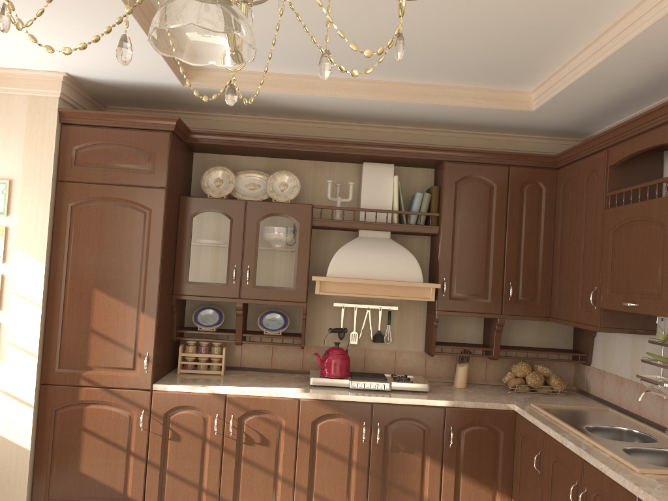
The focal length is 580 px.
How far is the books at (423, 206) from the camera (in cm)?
372.1
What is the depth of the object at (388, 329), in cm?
378.5
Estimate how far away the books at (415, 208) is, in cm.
372.9
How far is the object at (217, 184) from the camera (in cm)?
362.2
